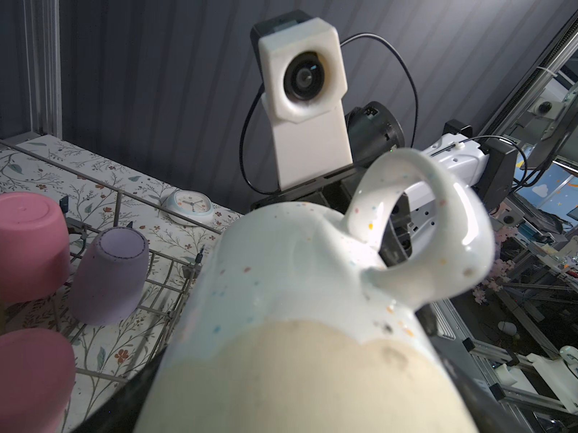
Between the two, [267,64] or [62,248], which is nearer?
[267,64]

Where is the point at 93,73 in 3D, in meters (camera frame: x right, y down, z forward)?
(-0.446, -0.306, 0.576)

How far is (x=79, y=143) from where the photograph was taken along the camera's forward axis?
659 mm

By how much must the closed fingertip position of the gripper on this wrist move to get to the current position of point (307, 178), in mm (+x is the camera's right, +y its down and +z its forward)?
(9, -74, 62)

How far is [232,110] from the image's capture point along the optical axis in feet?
1.991

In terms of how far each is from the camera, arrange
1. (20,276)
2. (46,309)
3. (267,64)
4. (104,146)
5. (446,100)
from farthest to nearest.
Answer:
(104,146), (446,100), (46,309), (20,276), (267,64)

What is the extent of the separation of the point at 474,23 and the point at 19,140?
1.014m

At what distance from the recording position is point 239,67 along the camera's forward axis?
558 mm

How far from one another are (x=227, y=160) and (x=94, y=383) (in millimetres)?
500

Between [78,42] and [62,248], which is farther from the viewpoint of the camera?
[78,42]

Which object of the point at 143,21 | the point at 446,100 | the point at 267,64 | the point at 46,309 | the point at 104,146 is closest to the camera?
the point at 267,64

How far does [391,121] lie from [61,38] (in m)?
0.724

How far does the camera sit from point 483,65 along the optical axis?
0.548 meters

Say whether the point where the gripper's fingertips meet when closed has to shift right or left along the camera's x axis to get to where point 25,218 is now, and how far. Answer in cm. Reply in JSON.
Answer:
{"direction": "left", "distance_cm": 27.8}

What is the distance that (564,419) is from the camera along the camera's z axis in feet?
2.146

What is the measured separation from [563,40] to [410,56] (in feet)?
1.084

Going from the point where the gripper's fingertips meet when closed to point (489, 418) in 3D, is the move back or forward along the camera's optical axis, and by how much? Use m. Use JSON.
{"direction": "back", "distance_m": 0.041}

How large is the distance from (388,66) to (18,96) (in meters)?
0.818

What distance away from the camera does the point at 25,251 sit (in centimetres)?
26.7

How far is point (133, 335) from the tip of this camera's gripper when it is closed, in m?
0.370

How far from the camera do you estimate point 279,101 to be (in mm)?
111

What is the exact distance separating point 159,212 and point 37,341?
0.394 meters

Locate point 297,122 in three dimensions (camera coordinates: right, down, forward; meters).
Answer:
(0.004, -0.043, 0.120)

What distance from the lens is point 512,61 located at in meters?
0.544

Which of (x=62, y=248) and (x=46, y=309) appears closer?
(x=62, y=248)

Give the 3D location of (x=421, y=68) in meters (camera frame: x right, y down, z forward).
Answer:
(0.309, -0.324, 0.553)

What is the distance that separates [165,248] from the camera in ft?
1.648
